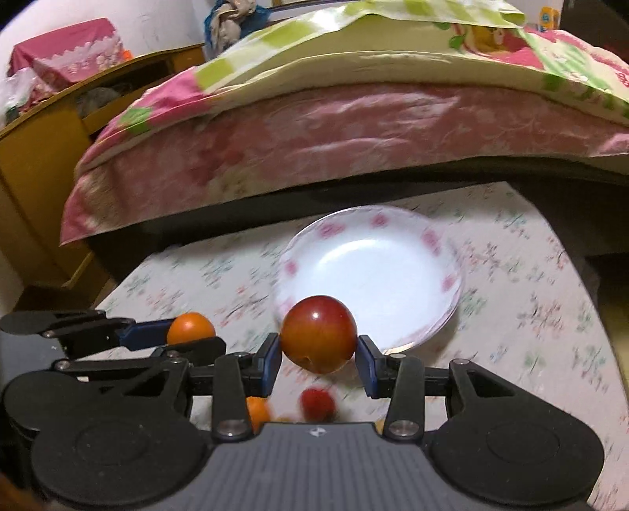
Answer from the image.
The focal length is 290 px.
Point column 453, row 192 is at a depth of 32.6 cm.
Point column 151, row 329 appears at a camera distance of 16.7 cm.
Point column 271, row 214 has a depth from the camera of 37.7 cm.
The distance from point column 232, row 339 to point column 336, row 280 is 12.2 cm.
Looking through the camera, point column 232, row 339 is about 28.5 cm away.
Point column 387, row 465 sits 4.6 cm from the camera.
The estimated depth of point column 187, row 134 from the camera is 32.2 cm.
